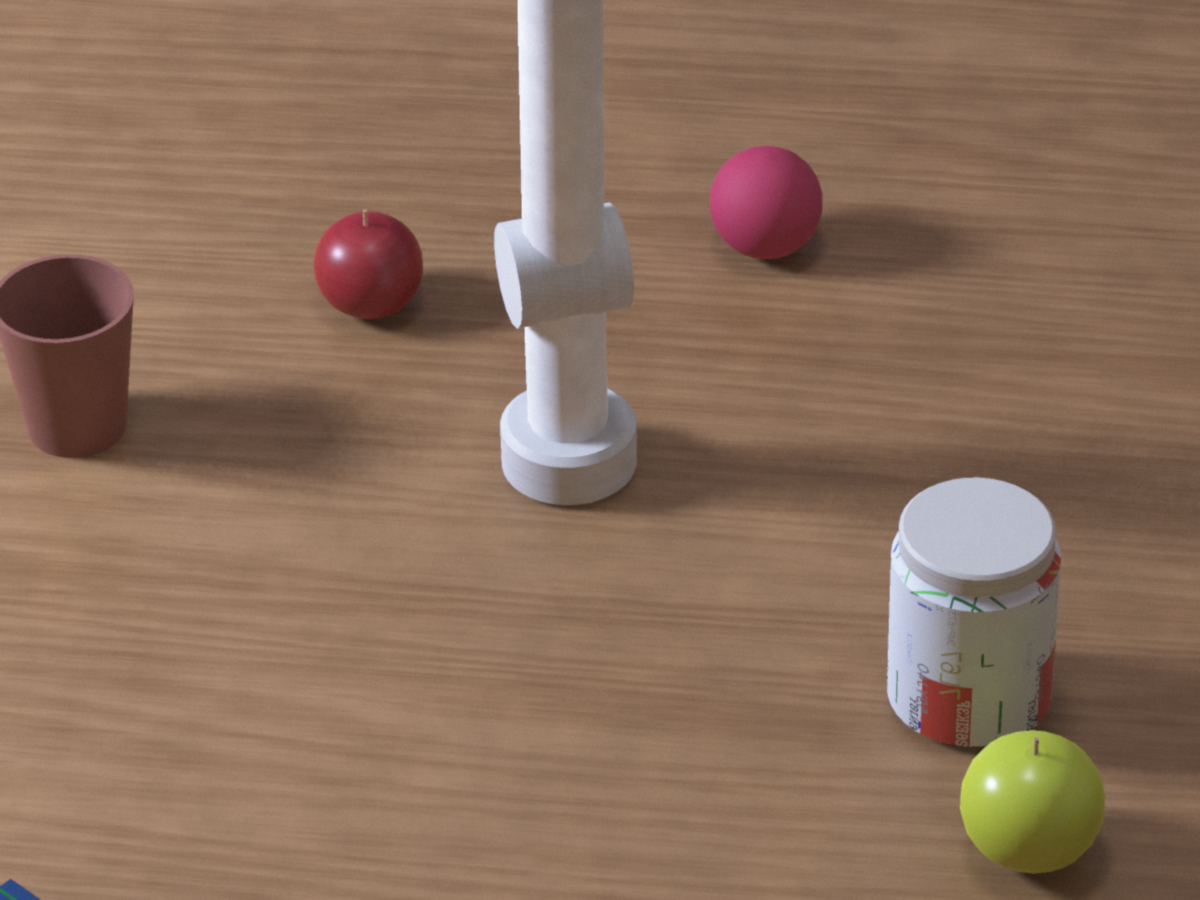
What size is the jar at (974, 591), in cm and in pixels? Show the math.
True span ≈ 13.9 cm
Endpoints: (969, 746), (979, 478)
Span in pixels = √((979 − 969)² + (746 − 478)²) = 268 px
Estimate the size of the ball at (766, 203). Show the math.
True span ≈ 6.5 cm
Endpoints: (766, 146), (766, 258)
Span in pixels = 258 − 146 = 112 px
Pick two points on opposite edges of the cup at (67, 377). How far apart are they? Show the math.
True span ≈ 11.4 cm
Endpoints: (67, 254), (67, 457)
Span in pixels = 457 − 254 = 203 px
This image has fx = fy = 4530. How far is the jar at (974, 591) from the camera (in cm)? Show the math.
Depth = focal length × true span / span in pixels = 4530 × 13.9 / 268 = 235.0 cm
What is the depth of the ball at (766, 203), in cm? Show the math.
Depth = focal length × true span / span in pixels = 4530 × 6.5 / 112 = 262.9 cm
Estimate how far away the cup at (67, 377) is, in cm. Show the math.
Depth = focal length × true span / span in pixels = 4530 × 11.4 / 203 = 254.4 cm
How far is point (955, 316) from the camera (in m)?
2.632
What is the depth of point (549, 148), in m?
2.362
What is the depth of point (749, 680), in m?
2.398
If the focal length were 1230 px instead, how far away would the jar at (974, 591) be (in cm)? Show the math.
Depth = focal length × true span / span in pixels = 1230 × 13.9 / 268 = 63.8 cm
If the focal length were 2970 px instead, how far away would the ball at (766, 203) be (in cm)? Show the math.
Depth = focal length × true span / span in pixels = 2970 × 6.5 / 112 = 172.4 cm
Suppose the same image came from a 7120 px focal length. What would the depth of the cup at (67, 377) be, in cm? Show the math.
Depth = focal length × true span / span in pixels = 7120 × 11.4 / 203 = 399.8 cm
